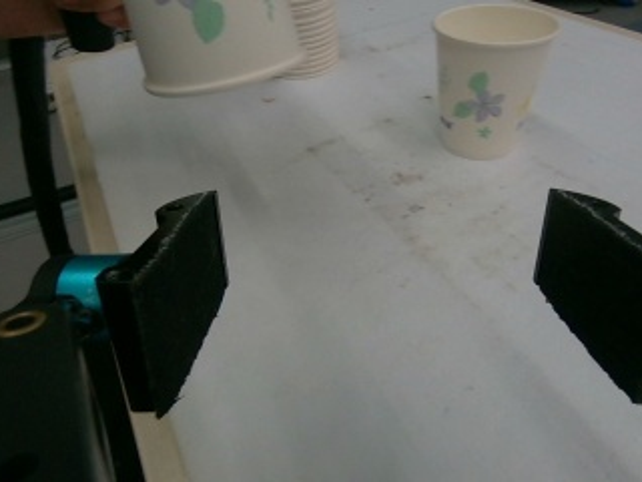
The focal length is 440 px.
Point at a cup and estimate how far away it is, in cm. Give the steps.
Position in the image: (508, 51)
Edge pixels: (438, 82), (536, 82)
Span in the image = 536 - 438 = 98 px
Real span ≈ 5.8 cm
Distance = focal length × real span / span in the image = 440 × 5.8 / 98 = 26.0 cm
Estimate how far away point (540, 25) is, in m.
0.268
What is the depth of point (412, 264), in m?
0.232
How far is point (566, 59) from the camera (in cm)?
40.6
